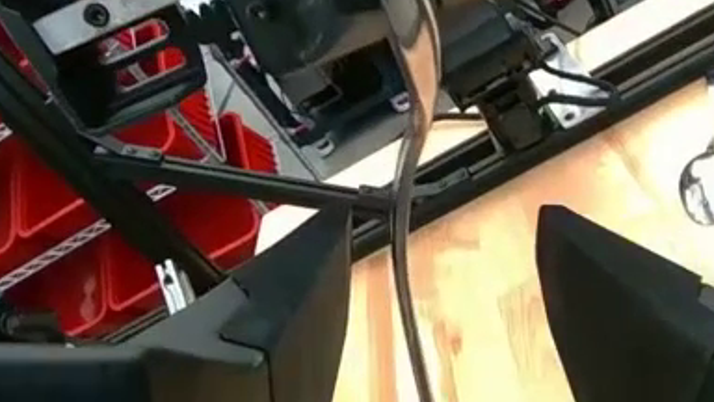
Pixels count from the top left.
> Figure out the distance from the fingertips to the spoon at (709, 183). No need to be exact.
40 centimetres
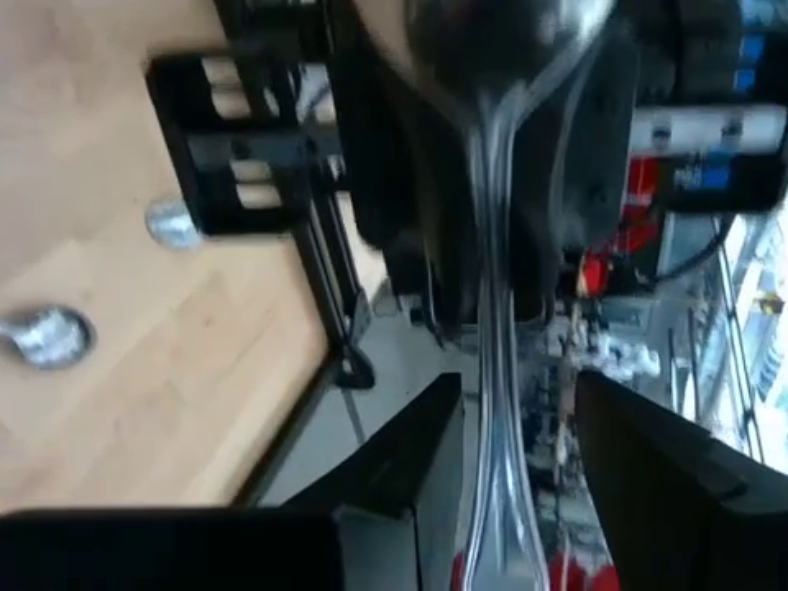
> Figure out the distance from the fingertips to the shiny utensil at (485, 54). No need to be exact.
7 centimetres
